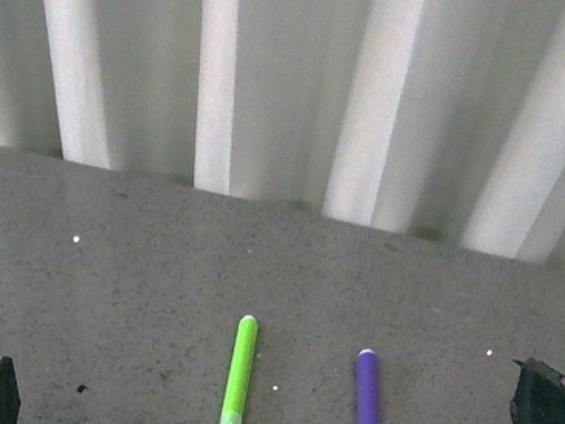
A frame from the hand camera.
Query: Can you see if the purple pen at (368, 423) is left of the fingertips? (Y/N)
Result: N
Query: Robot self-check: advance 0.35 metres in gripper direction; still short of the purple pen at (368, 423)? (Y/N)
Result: N
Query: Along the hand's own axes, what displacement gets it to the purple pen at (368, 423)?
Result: 0.110 metres right, then 0.252 metres down, then 0.241 metres forward
